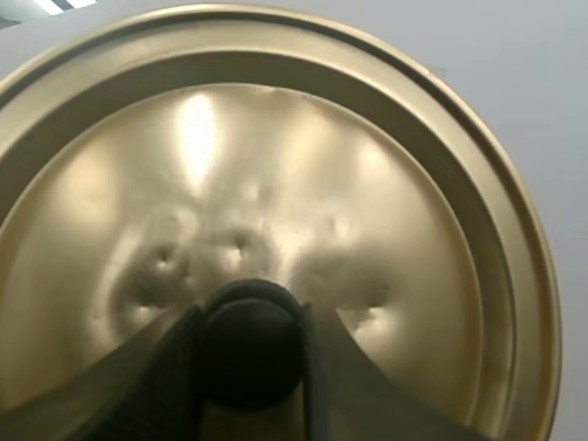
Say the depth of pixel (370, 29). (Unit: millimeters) Approximately 400 millimetres
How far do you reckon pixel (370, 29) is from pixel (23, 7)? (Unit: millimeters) Approximately 3311 millimetres
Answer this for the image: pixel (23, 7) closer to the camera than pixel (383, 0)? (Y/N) N
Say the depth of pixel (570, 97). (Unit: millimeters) Approximately 395 millimetres
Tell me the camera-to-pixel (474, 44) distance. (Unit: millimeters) Approximately 397 millimetres
